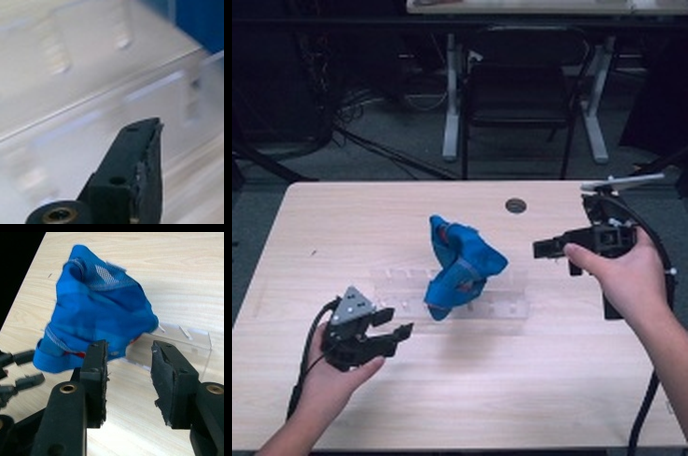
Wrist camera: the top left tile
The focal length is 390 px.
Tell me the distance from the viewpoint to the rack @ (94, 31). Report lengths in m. approx. 0.214 meters
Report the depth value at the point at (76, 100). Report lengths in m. approx. 0.242 meters
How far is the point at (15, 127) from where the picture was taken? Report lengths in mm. approx. 233 millimeters
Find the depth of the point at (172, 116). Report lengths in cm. approx. 18.3 centimeters
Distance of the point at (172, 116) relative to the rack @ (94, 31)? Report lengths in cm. approx. 6.4 centimeters
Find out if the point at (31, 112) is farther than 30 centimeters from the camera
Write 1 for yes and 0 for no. 0
